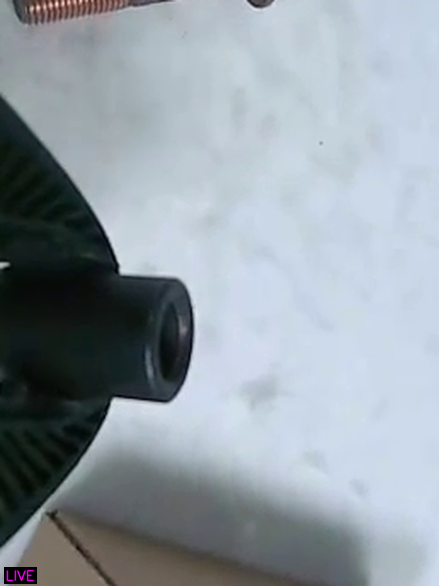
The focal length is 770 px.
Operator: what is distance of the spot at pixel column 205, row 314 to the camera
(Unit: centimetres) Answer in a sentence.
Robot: The z-distance from the camera to the spot at pixel column 205, row 314 is 23.2 centimetres.
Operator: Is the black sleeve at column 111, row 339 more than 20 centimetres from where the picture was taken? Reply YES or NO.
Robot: NO
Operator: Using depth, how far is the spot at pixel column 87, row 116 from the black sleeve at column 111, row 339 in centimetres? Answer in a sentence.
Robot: The real-world distance between the spot at pixel column 87, row 116 and the black sleeve at column 111, row 339 is approximately 10.5 centimetres.
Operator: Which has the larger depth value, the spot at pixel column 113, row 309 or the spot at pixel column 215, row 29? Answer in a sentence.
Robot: Checking the spot at pixel column 113, row 309 against the spot at pixel column 215, row 29, the farther from the camera turns out to be the spot at pixel column 215, row 29.
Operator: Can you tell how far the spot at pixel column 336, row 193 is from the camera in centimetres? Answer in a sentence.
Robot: The spot at pixel column 336, row 193 is at a depth of 25.9 centimetres.
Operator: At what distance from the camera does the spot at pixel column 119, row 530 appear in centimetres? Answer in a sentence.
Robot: The distance between the lens and the spot at pixel column 119, row 530 is 21.7 centimetres.
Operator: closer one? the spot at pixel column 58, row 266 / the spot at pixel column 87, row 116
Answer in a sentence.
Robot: Comparing the spot at pixel column 58, row 266 and the spot at pixel column 87, row 116, the smaller distance from the camera belongs to the spot at pixel column 58, row 266.
